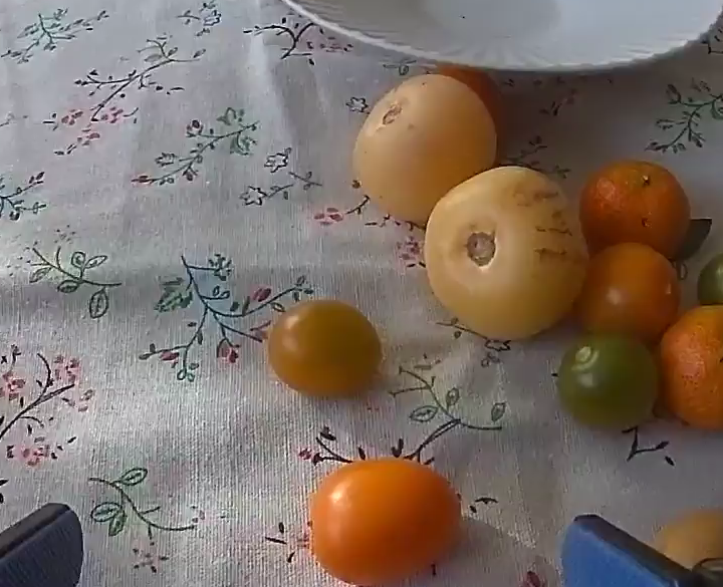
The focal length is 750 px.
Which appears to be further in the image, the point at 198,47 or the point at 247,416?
the point at 198,47

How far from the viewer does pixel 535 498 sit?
0.656 feet

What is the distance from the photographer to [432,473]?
18.7cm

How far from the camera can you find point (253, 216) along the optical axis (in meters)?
0.26

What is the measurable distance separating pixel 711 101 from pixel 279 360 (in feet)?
0.71

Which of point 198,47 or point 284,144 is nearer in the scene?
point 284,144

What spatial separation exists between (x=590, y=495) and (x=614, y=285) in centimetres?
6.2

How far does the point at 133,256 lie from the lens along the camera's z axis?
0.815ft

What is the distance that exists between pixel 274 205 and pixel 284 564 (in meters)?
0.13

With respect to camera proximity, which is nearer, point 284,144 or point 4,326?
point 4,326

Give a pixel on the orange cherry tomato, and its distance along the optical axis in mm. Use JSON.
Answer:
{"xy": [385, 519], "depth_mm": 175}

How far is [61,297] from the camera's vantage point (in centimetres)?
24.1

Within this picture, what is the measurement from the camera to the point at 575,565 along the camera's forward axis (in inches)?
5.02

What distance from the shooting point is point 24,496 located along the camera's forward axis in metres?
0.20

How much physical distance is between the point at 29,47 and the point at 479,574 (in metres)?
0.33

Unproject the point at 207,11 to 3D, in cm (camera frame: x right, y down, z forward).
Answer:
(-7.4, -13.9, 34.4)

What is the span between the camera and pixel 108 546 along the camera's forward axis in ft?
0.63

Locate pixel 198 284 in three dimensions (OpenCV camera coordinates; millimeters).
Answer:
(-54, -3, 243)
